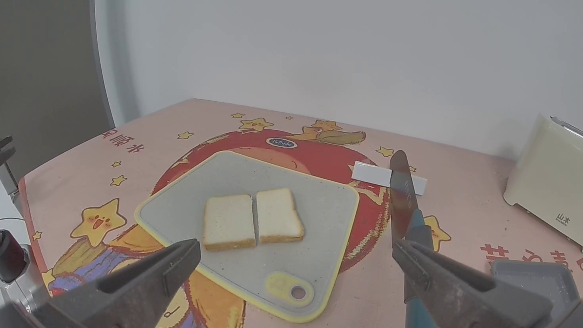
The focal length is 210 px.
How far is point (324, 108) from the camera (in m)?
0.58
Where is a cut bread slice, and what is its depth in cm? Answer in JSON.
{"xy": [278, 226], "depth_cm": 24.4}
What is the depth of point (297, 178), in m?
0.34
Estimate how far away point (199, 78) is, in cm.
66.0
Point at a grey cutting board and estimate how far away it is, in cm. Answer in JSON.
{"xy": [296, 260], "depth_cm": 20.9}
